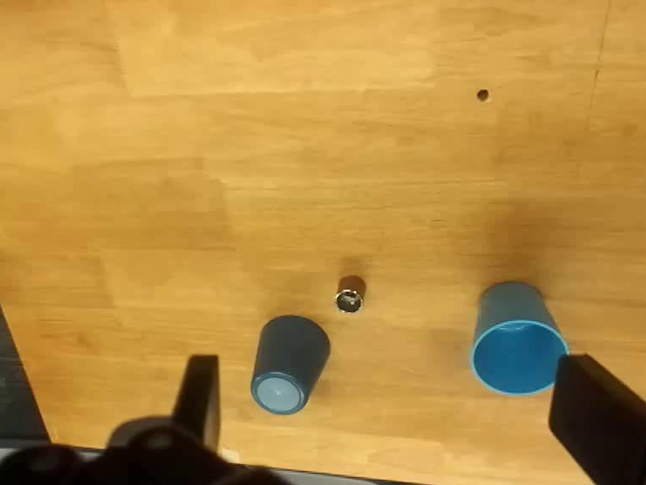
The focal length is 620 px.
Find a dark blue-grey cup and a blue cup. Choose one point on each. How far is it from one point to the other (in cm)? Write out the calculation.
Dark blue-grey cup: at (290, 362), depth ≈ 58.7 cm
Blue cup: at (519, 362), depth ≈ 53.8 cm
Offset across the image ≈ 19.7 cm
Depth offset = 58.7 - 53.8 = 4.9 cm
Straight-line distance = sqrt(offset across the image^2 + depth offset^2) = sqrt(19.7^2 + 4.9^2) = 20.3 cm
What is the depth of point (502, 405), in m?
0.649
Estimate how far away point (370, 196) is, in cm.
56.1
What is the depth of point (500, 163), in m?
0.520
